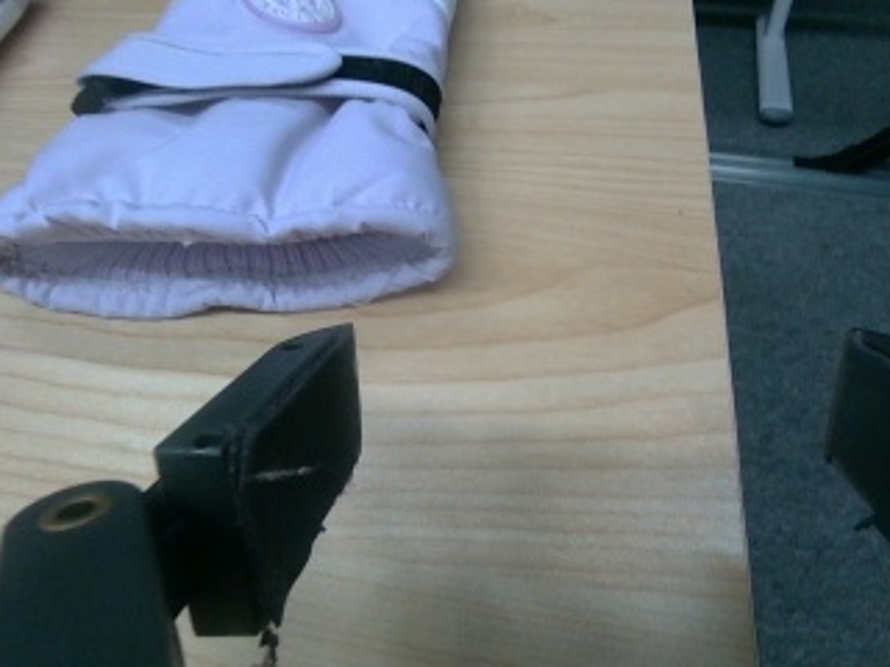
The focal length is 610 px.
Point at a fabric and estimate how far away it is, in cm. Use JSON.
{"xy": [240, 193], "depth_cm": 13.7}
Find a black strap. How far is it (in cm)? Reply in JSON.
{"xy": [376, 70], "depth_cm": 17.3}
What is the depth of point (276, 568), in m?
0.067
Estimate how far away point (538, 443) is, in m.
0.131
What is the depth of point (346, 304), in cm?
15.6
